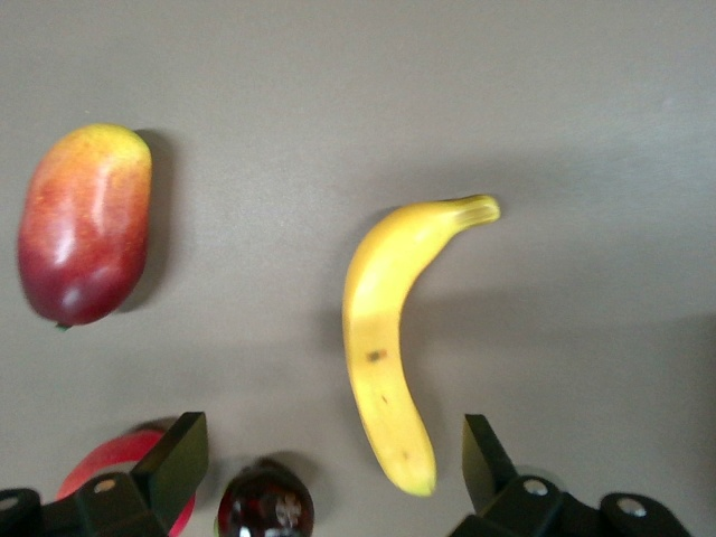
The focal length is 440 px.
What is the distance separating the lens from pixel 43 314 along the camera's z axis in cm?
24.6

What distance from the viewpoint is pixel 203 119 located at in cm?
26.8

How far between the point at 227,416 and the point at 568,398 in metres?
0.23

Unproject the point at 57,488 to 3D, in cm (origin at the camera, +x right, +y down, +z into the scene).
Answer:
(-22.2, 15.7, 31.5)

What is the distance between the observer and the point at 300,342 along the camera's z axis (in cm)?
28.7

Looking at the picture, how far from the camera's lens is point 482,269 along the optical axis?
0.891 ft

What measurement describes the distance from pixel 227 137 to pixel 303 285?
104mm

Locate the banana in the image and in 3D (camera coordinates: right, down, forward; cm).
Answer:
(391, 337), at (1.7, 3.6, 24.6)

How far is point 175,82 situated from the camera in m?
0.27

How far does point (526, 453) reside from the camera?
0.29 meters

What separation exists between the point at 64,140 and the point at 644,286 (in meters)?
0.35

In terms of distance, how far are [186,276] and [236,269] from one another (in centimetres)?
3.5

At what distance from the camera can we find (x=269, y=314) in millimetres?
285

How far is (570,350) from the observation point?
0.28 m

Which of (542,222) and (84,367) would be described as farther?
(84,367)

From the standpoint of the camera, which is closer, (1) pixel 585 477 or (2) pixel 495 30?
(2) pixel 495 30

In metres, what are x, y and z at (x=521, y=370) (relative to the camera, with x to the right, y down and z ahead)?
(0.104, 0.063, 0.280)

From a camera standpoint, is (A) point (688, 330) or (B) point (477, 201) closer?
(B) point (477, 201)
